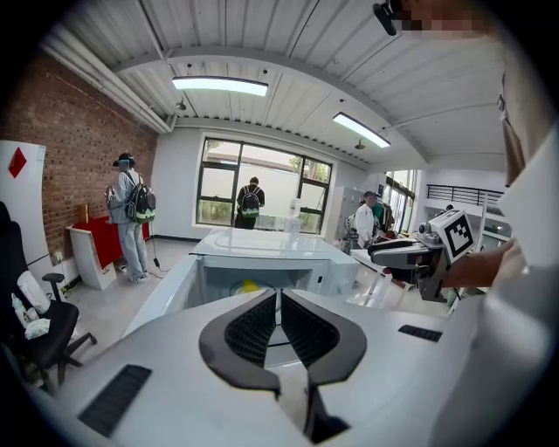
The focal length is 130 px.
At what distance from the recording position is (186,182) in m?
2.621

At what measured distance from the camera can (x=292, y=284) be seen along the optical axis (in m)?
0.477

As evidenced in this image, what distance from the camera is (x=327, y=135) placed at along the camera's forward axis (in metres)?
2.610

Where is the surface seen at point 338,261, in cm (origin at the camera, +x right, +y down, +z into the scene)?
(16.3, 9.9, 33.8)

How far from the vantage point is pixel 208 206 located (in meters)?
3.050

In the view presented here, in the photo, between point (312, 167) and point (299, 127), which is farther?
point (312, 167)

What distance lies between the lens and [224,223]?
3245 mm

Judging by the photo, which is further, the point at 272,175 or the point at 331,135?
the point at 272,175

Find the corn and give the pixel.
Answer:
(251, 285)

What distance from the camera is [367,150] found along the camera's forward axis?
2.765 meters

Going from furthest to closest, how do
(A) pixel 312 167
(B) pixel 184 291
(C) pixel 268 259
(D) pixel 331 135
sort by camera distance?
(A) pixel 312 167
(D) pixel 331 135
(C) pixel 268 259
(B) pixel 184 291

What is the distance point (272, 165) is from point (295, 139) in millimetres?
865

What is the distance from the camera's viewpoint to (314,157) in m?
3.395

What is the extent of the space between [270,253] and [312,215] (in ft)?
12.117

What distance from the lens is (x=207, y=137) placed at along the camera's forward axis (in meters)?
2.693

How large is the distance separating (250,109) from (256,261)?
2925 mm

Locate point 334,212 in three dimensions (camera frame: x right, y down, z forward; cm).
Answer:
(150.4, -34.0, 339.0)

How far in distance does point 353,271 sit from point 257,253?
27.4 centimetres
